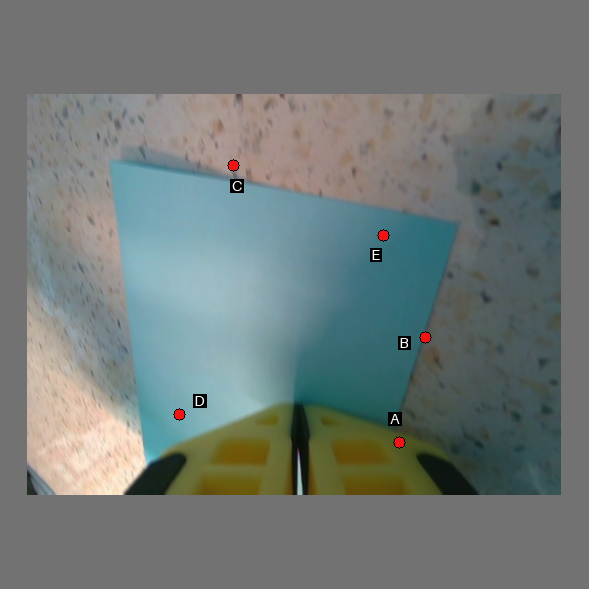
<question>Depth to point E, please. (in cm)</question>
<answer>approx. 6.5 cm</answer>
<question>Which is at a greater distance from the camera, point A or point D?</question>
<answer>point D</answer>
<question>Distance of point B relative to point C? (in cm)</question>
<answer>approx. 5.9 cm</answer>
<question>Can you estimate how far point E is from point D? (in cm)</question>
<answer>approx. 10.8 cm</answer>
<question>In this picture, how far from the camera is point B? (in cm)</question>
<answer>approx. 6.7 cm</answer>
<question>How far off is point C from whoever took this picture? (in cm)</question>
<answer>approx. 7.9 cm</answer>
